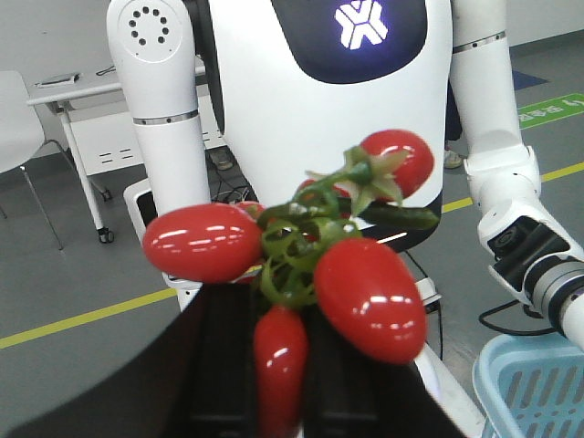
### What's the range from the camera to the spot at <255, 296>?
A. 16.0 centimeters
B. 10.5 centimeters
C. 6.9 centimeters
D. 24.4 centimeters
B

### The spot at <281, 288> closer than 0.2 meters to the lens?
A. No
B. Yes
B

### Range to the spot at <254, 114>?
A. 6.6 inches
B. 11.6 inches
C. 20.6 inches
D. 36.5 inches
C

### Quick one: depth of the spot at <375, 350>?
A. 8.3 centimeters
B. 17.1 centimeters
A

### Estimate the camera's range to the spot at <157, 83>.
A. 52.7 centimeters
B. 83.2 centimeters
A

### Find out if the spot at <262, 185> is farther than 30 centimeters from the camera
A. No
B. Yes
B

